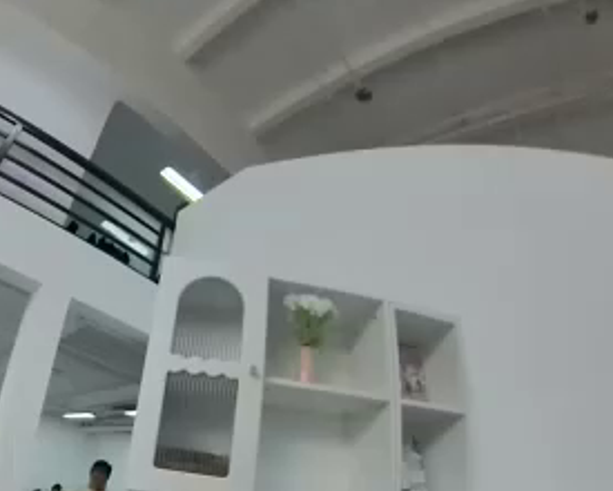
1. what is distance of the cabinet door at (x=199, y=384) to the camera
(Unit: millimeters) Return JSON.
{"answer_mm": 745}
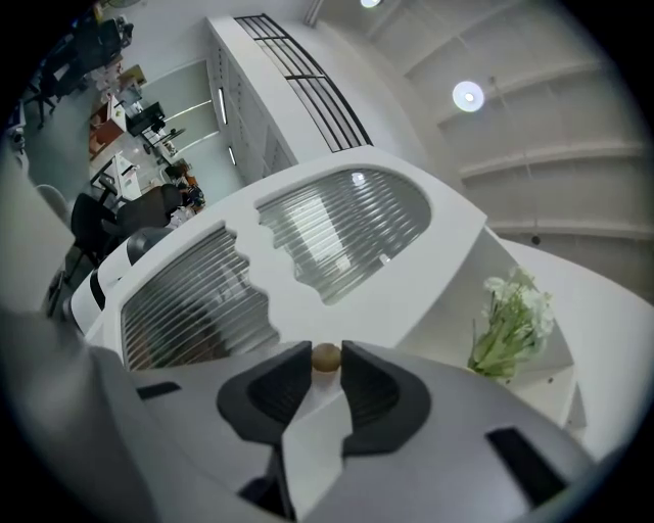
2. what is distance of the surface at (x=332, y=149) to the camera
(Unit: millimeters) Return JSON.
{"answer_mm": 1831}
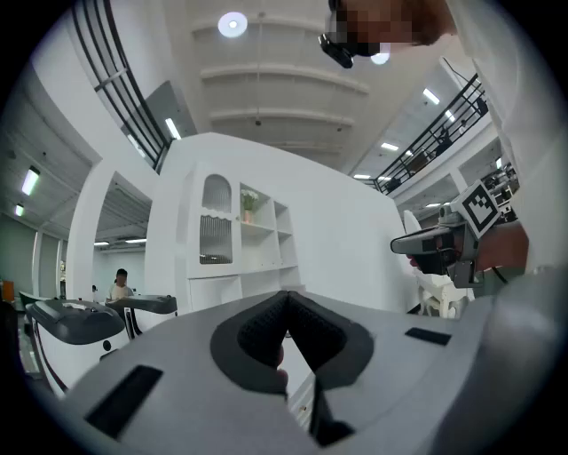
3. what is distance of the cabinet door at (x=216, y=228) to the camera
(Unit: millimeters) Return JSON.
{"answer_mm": 680}
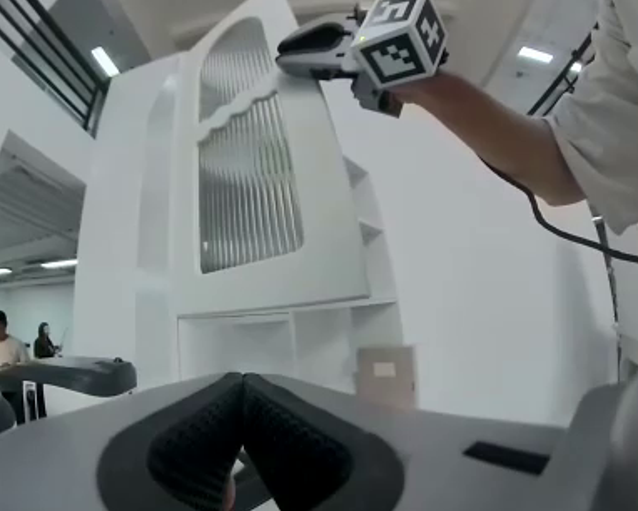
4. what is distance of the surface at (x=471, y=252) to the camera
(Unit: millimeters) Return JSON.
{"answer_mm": 1272}
